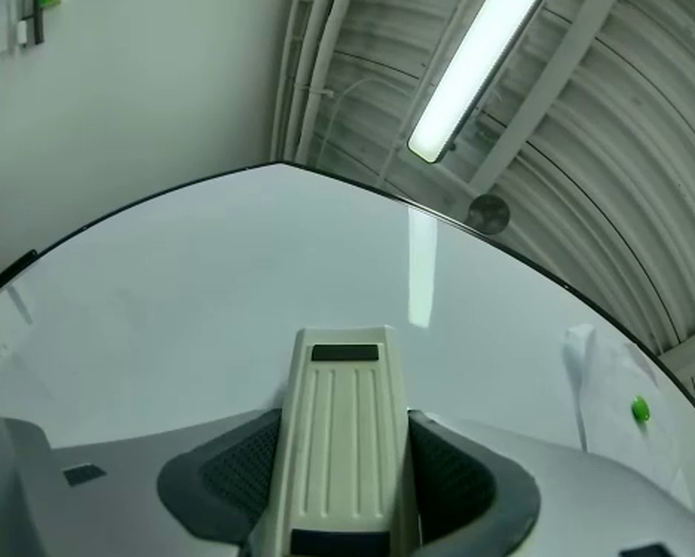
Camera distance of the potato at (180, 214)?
Not in this picture.
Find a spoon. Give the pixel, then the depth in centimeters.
No spoon in this image.
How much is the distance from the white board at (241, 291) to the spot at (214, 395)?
Approximately 9.0 cm.
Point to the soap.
No soap in view.
